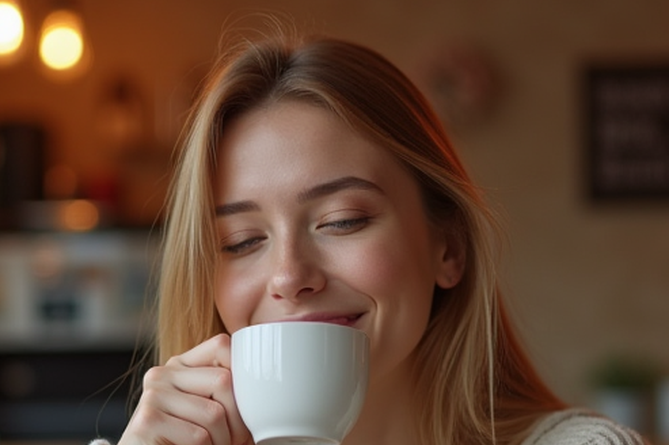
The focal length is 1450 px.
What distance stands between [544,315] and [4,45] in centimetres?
301

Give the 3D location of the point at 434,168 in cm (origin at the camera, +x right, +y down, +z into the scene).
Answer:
(10, -5, 146)

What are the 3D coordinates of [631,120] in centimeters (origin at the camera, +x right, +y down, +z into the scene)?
(125, -43, 623)

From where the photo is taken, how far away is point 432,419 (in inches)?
58.7

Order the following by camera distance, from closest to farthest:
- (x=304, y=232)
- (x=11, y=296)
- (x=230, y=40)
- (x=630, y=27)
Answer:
1. (x=304, y=232)
2. (x=230, y=40)
3. (x=11, y=296)
4. (x=630, y=27)

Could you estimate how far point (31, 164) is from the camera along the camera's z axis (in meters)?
5.72

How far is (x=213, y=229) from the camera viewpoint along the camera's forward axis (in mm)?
1411

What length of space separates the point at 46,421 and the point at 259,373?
4151 millimetres

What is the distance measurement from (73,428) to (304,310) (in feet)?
12.8

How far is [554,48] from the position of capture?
629 centimetres

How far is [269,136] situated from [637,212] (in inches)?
196

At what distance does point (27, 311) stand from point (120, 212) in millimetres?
948

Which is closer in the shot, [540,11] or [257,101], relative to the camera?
[257,101]

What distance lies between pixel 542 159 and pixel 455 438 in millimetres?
4858

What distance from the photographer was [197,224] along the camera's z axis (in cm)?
141

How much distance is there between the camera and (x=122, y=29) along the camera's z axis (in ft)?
20.8

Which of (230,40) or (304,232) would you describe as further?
(230,40)

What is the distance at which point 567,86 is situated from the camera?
247 inches

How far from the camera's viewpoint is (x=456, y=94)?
620 cm

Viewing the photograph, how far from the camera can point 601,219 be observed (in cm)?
622

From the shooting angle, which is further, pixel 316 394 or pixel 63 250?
pixel 63 250

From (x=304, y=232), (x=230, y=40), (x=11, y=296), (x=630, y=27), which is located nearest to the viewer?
(x=304, y=232)

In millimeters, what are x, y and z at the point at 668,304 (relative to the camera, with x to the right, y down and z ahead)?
(1399, 349, 6169)
